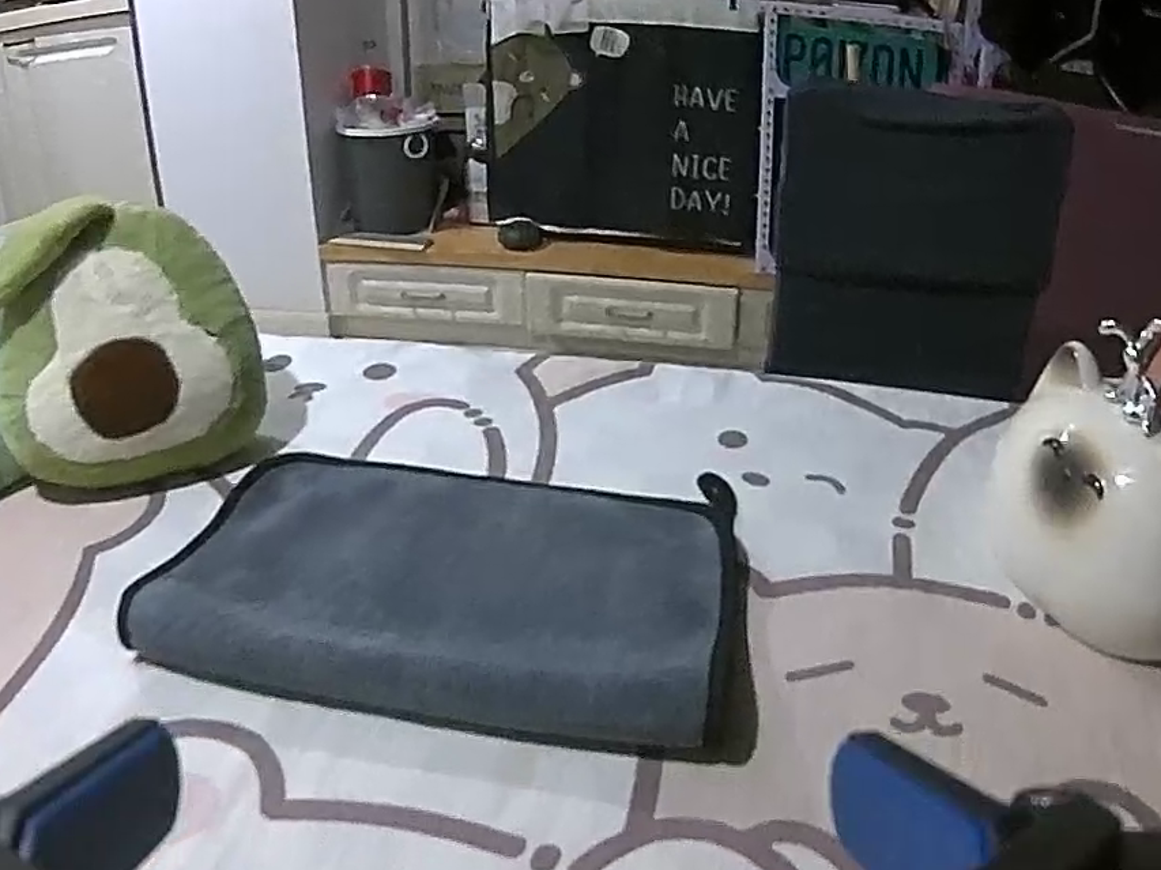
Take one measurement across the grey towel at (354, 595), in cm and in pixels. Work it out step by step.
Real size ≈ 30.0 cm
Edge pixels: (135, 584), (741, 617)
Size in the image = sqrt((741 - 135)^2 + (617 - 584)^2) = 607 px
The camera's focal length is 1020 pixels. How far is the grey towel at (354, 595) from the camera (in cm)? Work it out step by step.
Depth = focal length * real size / size in the image = 1020 * 30.0 / 607 = 50.4 cm
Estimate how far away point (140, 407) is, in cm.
58.6
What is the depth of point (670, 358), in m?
2.28
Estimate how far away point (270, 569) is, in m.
0.52
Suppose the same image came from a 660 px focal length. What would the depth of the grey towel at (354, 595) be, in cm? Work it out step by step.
Depth = focal length * real size / size in the image = 660 * 30.0 / 607 = 32.6 cm
